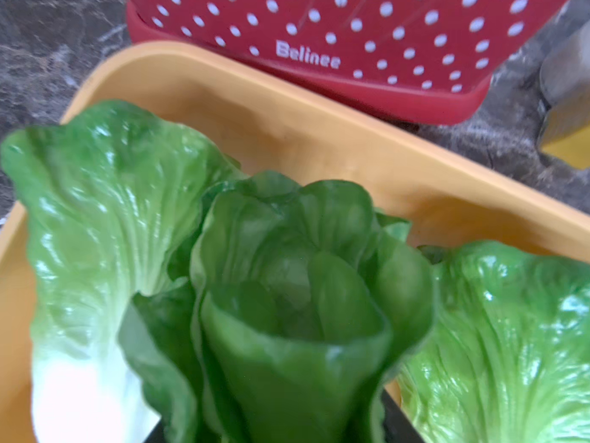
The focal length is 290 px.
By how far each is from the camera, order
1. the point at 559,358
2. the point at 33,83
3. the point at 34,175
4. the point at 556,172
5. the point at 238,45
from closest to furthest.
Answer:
the point at 34,175, the point at 559,358, the point at 238,45, the point at 33,83, the point at 556,172

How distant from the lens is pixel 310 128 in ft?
0.595

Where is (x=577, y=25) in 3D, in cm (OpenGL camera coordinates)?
(25.8, 16.7, -28.0)

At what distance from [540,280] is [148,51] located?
0.227 meters

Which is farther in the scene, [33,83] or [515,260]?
[33,83]

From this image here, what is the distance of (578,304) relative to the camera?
0.127 metres

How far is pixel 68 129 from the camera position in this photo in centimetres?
10.7

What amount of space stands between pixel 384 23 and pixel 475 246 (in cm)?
12.1

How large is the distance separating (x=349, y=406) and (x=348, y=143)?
145 millimetres

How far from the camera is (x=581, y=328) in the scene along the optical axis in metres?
0.127

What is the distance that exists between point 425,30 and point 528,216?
117mm

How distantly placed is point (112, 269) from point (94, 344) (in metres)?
0.031

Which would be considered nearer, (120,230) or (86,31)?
(120,230)

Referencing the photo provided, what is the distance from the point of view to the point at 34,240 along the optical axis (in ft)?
0.346

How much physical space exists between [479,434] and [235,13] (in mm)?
243

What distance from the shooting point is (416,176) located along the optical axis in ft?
0.604

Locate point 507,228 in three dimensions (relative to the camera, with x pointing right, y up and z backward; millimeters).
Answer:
(137, -5, -192)

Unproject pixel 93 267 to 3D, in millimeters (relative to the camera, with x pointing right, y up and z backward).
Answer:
(-80, -17, -108)

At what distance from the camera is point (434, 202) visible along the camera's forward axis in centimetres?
19.9

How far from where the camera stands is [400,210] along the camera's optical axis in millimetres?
222

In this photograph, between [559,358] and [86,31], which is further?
[86,31]

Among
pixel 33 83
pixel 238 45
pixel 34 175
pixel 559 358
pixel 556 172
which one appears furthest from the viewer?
pixel 556 172

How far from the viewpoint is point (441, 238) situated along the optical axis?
0.751ft
